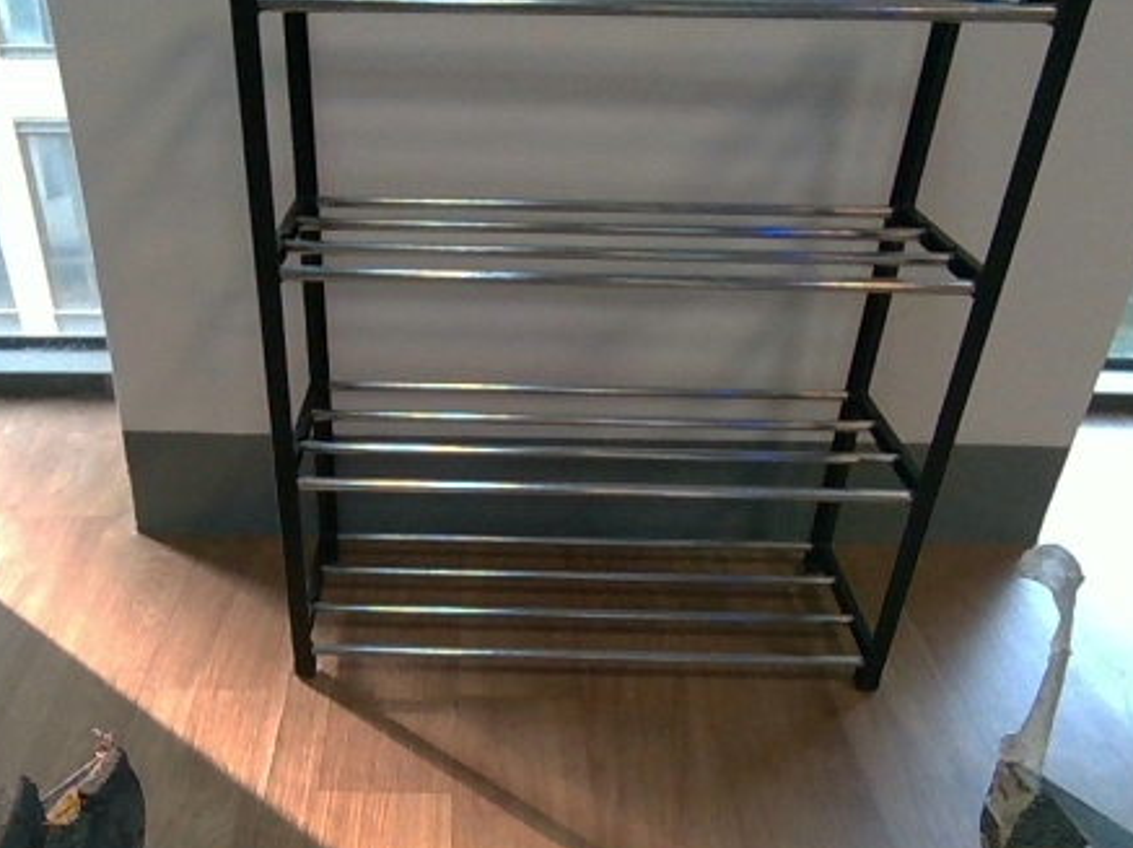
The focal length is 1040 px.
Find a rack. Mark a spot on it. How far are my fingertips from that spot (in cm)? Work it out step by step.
Where the fingertips would meet: pixel (550, 786), depth: about 10.2 cm
Rack: pixel (429, 579), depth: about 99.8 cm
Ahead = object depth - fingertip depth = 99.8 - 10.2 = 89.6 cm
Right of the fingertips: about -3.9 cm
Down from the fingertips: about -1.1 cm
Distance = sqrt(ahead^2 + right^2 + down^2) = sqrt(89.6^2 + (-3.9)^2 + (-1.1)^2) = 89.7 cm
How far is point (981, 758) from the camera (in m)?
0.79
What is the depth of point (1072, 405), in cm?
100.1
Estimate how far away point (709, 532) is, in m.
1.09
